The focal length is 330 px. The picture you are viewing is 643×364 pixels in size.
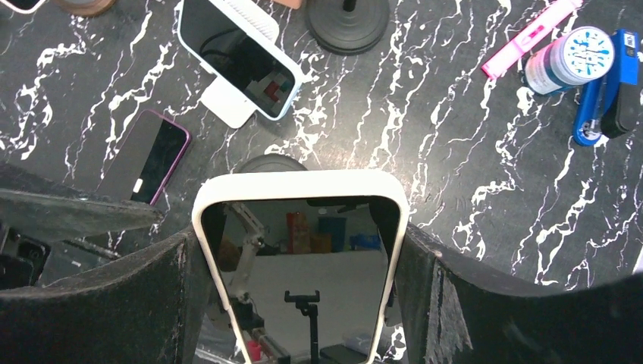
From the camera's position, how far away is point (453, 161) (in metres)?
0.45

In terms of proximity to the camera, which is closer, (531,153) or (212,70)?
(212,70)

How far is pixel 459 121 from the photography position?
0.45 metres

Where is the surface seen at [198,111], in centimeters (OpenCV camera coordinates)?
(-16.4, -9.8, 43.5)

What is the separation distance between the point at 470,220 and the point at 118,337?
45.3 centimetres

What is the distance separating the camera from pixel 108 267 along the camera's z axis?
8.9 centimetres

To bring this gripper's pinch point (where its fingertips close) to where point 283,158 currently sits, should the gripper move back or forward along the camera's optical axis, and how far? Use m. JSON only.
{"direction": "forward", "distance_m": 0.289}

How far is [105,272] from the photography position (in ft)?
0.28

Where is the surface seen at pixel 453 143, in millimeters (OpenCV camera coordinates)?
(179, -57, 449)

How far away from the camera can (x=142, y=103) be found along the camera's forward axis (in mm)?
432

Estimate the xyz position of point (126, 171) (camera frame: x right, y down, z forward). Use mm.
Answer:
(-254, -19, 424)

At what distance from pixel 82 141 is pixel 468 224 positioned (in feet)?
1.73

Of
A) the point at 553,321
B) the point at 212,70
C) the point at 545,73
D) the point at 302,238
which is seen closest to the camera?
the point at 553,321

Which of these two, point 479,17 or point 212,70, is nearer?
point 212,70

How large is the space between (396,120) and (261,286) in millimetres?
356

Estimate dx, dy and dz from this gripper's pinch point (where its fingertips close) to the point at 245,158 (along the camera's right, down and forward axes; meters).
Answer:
(-0.094, -0.053, 0.288)

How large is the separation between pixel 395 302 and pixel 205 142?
14.23 inches

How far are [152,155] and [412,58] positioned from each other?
0.37m

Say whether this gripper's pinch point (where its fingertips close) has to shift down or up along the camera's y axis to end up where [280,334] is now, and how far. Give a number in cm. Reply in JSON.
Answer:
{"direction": "down", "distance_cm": 5.6}

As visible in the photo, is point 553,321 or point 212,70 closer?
point 553,321

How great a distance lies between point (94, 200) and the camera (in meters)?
0.17

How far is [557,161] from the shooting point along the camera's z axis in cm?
45.5

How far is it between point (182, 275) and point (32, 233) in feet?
0.45

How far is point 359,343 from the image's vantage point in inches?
6.58

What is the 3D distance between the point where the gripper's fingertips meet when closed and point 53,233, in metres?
0.15

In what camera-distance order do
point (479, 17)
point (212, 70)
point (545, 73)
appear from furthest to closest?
point (479, 17), point (545, 73), point (212, 70)

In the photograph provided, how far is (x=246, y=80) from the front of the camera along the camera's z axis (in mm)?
356
